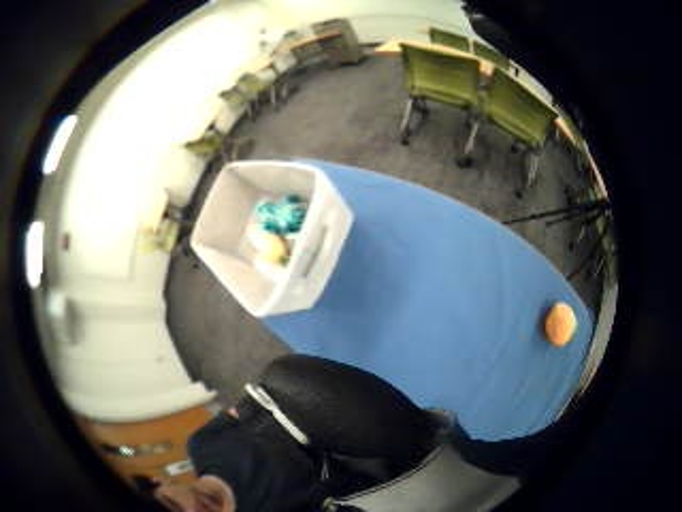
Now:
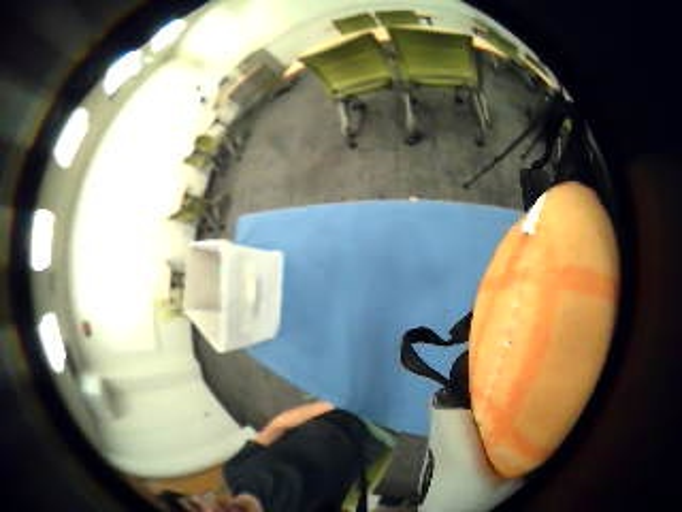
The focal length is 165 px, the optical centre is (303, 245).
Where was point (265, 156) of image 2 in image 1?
[307, 117]
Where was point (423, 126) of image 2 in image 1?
[475, 156]
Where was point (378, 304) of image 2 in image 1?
[447, 301]
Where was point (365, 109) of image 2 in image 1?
[427, 115]
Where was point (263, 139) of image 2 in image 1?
[310, 100]
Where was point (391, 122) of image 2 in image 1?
[448, 138]
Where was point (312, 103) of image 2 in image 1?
[374, 86]
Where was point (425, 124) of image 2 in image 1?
[477, 155]
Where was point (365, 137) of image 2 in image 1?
[418, 140]
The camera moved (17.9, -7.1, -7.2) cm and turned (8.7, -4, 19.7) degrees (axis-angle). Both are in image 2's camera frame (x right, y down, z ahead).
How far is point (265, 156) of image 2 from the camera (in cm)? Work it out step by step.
Same point in image 1: (307, 117)
Lens distortion: too large to triangulate
Estimated depth ≈ 188.0 cm
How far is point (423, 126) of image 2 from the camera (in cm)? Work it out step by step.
Same point in image 1: (475, 156)
Lens distortion: too large to triangulate
Estimated depth ≈ 84.4 cm
